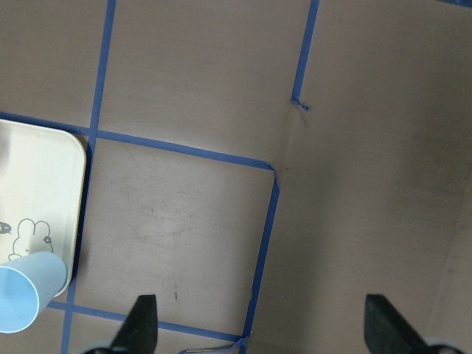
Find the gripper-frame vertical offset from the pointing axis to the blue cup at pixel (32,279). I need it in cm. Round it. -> 8 down
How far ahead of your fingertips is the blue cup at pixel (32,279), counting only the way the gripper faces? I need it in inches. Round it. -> 8
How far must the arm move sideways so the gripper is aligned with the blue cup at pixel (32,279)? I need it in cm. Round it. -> 24 left
